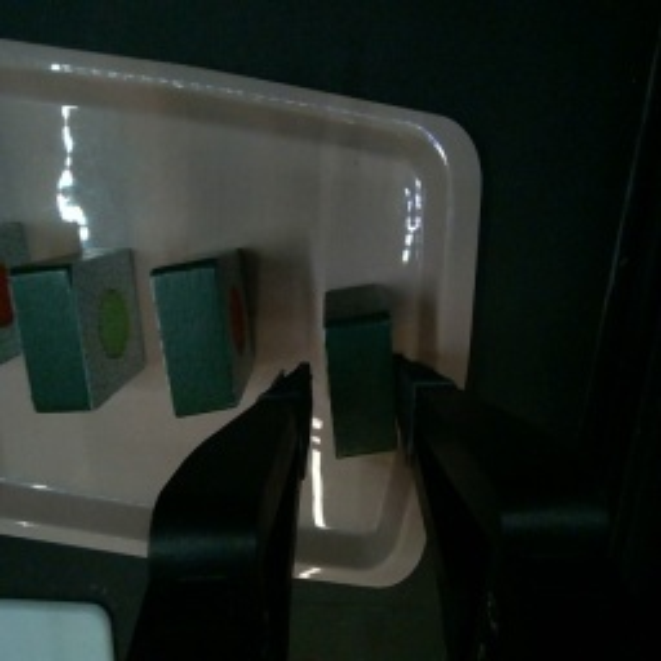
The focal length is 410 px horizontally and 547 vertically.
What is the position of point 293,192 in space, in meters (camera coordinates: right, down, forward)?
(-0.016, -0.042, 0.163)

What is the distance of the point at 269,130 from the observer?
0.520 feet

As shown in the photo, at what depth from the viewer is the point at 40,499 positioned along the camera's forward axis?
0.630ft

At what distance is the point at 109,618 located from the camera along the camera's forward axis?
0.21 meters

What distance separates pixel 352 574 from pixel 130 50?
18.8 centimetres

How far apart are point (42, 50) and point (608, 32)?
0.682 feet

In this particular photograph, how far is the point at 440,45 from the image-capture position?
0.15 metres

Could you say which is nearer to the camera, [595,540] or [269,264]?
[595,540]

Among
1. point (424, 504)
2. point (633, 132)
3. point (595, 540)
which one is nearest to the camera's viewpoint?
point (595, 540)

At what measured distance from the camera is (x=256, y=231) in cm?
16.6

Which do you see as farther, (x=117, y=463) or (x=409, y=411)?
(x=117, y=463)

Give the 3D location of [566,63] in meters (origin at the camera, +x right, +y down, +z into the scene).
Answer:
(0.086, -0.074, 0.147)

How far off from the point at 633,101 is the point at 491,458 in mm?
133

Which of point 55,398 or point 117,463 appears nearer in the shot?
point 55,398

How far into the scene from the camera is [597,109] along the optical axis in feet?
0.49

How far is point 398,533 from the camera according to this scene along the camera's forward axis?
18.1 centimetres

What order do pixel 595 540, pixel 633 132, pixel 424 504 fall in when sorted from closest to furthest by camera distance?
pixel 595 540 < pixel 424 504 < pixel 633 132

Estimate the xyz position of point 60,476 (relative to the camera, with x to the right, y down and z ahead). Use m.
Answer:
(-0.133, 0.053, 0.195)

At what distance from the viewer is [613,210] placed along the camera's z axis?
0.509 feet

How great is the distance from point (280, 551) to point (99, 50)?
6.08 inches

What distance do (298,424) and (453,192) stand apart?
0.09 m

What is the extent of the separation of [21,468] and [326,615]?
6.19 inches

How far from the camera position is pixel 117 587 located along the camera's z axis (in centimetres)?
20.5
